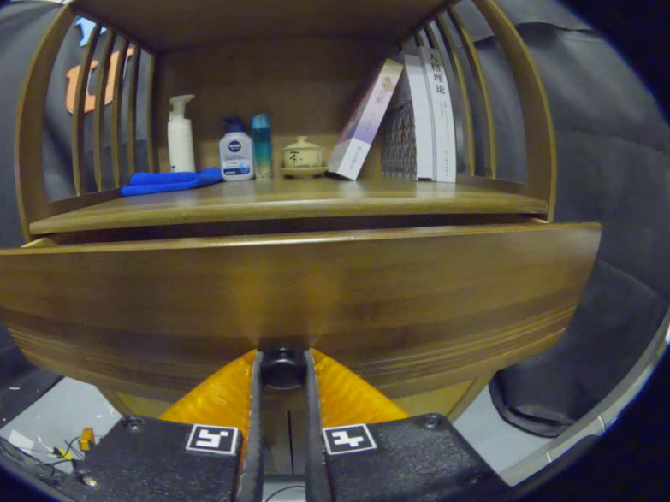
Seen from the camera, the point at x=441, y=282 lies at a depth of 15 cm.
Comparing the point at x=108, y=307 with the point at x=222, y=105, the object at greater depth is the point at x=222, y=105.
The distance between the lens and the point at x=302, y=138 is 45 cm.
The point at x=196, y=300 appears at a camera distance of 13 cm.
